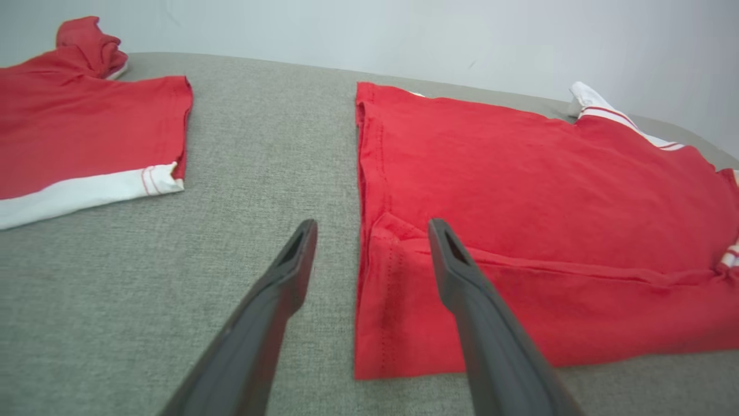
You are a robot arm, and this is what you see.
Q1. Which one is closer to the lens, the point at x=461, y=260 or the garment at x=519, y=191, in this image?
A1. The point at x=461, y=260.

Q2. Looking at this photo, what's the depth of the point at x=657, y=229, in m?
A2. 0.196 meters.

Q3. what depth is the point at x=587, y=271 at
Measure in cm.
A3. 15.3 centimeters.

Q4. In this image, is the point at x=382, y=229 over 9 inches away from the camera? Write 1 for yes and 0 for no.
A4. 0

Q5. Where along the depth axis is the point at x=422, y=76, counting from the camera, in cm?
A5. 55.7 centimeters.

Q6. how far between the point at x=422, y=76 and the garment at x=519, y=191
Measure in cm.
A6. 42.6 centimeters.

